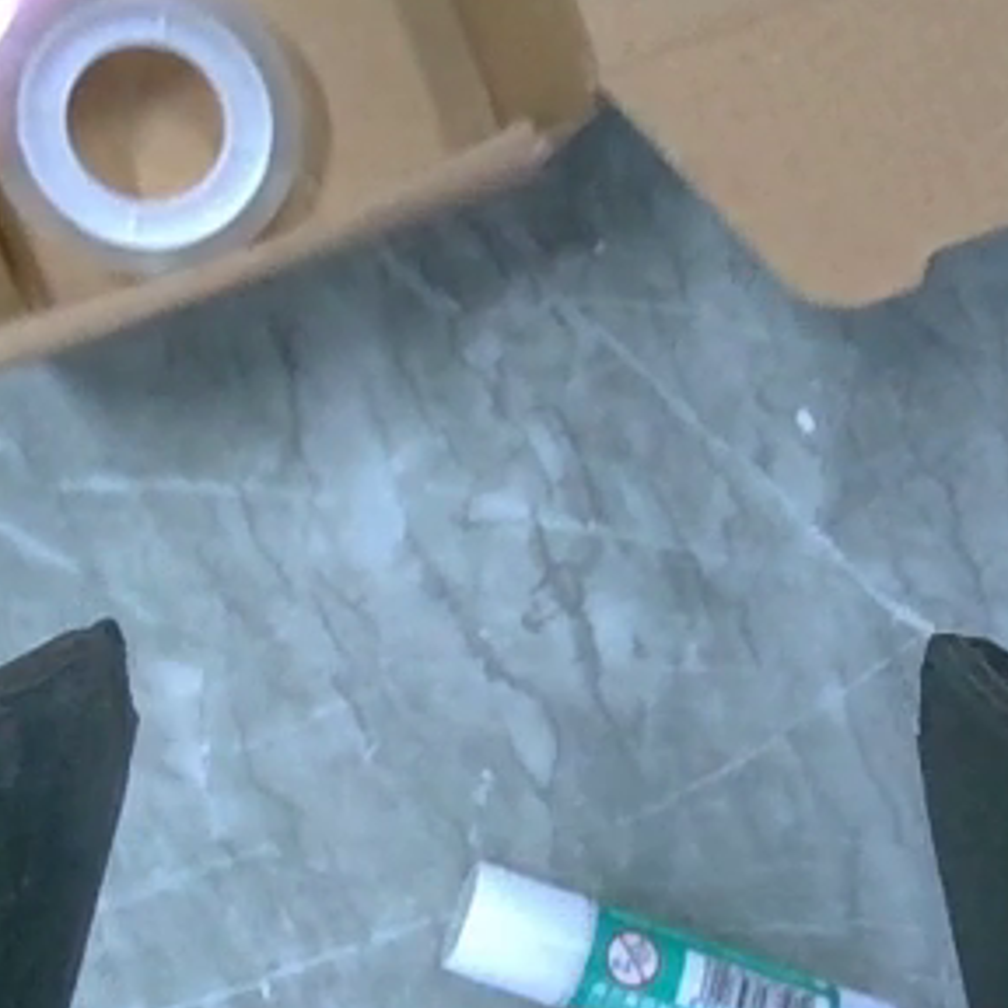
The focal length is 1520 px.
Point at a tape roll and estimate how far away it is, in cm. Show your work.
Pixel: (138, 5)
Edge pixels: (12, 38), (288, 197)
Span in the image = sqrt((288 - 12)^2 + (197 - 38)^2) = 319 px
True span ≈ 4.9 cm
Distance = focal length * true span / span in the image = 1520 * 4.9 / 319 = 23.3 cm
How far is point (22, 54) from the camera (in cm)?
23.8
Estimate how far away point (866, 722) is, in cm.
28.2
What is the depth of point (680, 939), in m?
0.27
